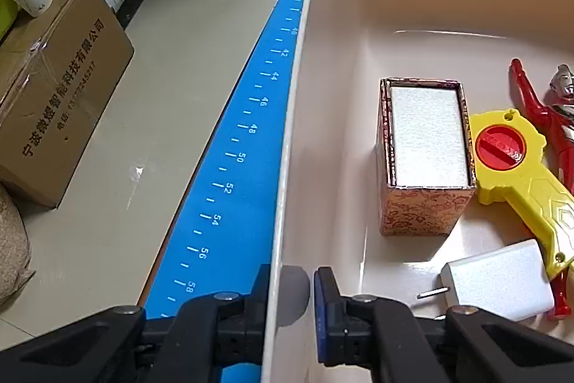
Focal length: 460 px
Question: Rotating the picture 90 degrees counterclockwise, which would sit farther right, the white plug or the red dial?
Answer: the white plug

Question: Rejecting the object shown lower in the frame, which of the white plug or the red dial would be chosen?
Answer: the red dial

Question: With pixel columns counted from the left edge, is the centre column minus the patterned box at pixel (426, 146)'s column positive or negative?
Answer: negative

